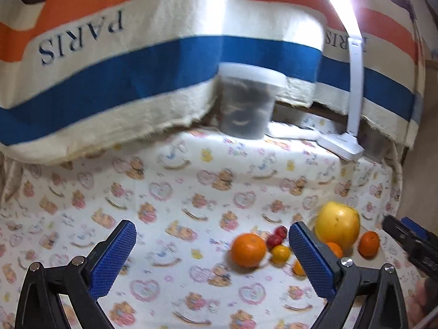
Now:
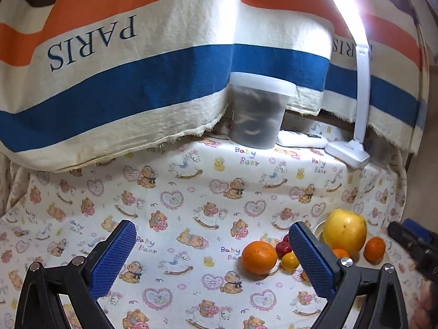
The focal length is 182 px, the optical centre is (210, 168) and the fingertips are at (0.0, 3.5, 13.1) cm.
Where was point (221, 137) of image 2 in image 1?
[210, 128]
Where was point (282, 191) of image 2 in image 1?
[271, 183]
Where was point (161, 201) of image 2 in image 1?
[150, 192]
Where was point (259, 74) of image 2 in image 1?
[247, 64]
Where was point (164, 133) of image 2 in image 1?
[151, 123]
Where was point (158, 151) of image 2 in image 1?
[146, 142]
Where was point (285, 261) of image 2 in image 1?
[275, 254]
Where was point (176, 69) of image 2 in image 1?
[163, 60]
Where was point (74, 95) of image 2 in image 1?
[64, 88]
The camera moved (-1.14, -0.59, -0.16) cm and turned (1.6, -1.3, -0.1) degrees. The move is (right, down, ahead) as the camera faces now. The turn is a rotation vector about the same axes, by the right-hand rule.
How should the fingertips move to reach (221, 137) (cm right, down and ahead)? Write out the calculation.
Same point in image 1: (210, 128)
Lens distortion: small
Corrected for the turn = (210, 128) rotated by (-1.6, 1.3, 0.1) degrees = (214, 133)
Disparity in x = 214 - 221 = -7 px, too small to triangulate
Depth by eye ≈ 29.5 cm
Right of the camera ≈ 1.7 cm
Down from the camera ≈ -5.2 cm
Offset = (right, down, depth) - fingertips = (1.7, -5.2, 29.5) - (0.0, 3.5, 13.1) = (1.7, -8.7, 16.4) cm
Would the fingertips close on that exact spot? no
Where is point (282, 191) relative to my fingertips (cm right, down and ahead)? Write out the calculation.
Same point in image 1: (271, 183)
Lens distortion: small
Corrected for the turn = (271, 183) rotated by (-1.6, 1.3, 0.1) degrees = (276, 188)
Disparity in x = 276 - 282 = -6 px, too small to triangulate
Depth by eye ≈ 27.6 cm
Right of the camera ≈ 11.5 cm
Down from the camera ≈ 3.6 cm
Offset = (right, down, depth) - fingertips = (11.5, 3.6, 27.6) - (0.0, 3.5, 13.1) = (11.5, 0.1, 14.5) cm
Would the fingertips close on that exact spot? no
